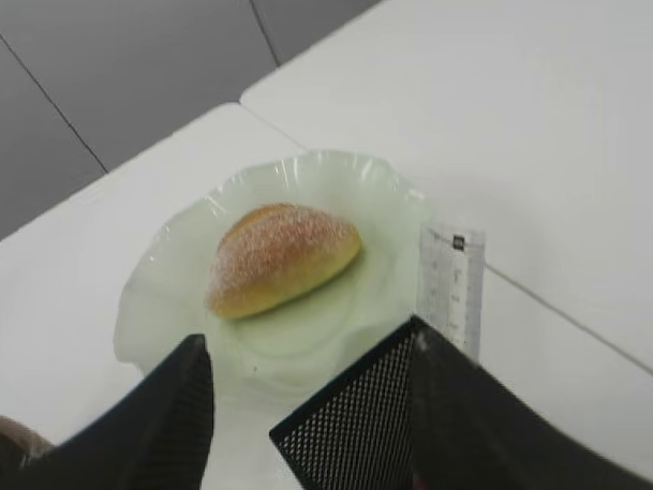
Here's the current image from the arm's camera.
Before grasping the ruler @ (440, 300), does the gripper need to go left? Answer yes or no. no
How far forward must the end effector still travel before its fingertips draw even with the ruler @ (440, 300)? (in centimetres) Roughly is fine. 6 cm
